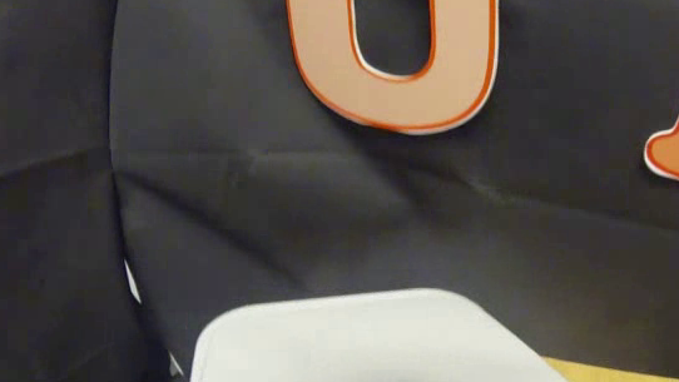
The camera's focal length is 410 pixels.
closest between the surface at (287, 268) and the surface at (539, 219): The surface at (539, 219)
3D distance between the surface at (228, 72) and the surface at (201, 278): 46 cm
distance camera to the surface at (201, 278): 76 cm
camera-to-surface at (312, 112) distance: 57 cm
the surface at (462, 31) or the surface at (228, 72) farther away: The surface at (228, 72)
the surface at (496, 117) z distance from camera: 44 cm
